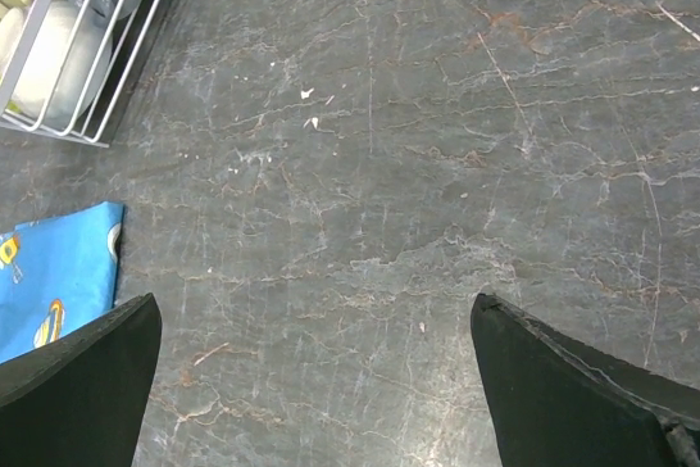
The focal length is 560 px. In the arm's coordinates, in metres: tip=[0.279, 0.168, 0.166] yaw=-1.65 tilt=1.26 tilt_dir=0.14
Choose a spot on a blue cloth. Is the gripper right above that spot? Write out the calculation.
Blue cloth: pixel (57, 262)
Spot straight below the gripper: (491, 358)
Gap right in the image: about -0.368 m
Gap up in the image: about 0.102 m
Image right, in the arm's axes = (cos(yaw), sin(yaw)) = (cos(-1.65), sin(-1.65)) = (-0.079, -0.997)
Image up, in the arm's axes = (-sin(yaw), cos(yaw)) = (0.997, -0.079)
Move = gap right * image right + gap up * image up = -0.368 * (-0.079, -0.997) + 0.102 * (0.997, -0.079) = (0.131, 0.359) m
Goal = tip + move = (0.279, 0.168) + (0.131, 0.359) = (0.410, 0.527) m
Distance to move = sqrt(0.131^2 + 0.359^2) = 0.382 m
Lined up (within 0.02 m)? 0.382 >= 0.02, so no
